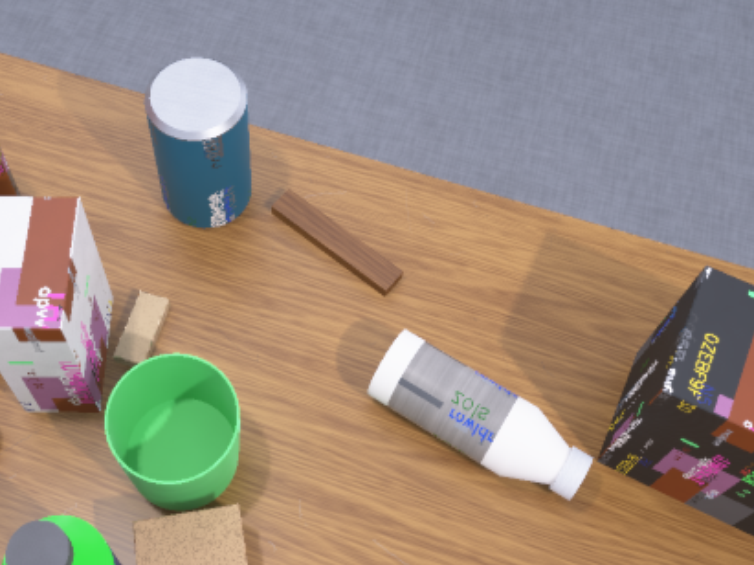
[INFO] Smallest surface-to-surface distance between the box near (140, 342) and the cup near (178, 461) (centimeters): 2.7
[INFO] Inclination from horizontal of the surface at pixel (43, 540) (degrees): 0
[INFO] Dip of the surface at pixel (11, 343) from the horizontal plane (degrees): 90
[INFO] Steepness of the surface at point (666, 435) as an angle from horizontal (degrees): 90
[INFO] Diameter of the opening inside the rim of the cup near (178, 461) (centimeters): 7.5
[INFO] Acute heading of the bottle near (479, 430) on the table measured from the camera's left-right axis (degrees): 31
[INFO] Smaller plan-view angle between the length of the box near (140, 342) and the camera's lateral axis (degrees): 76
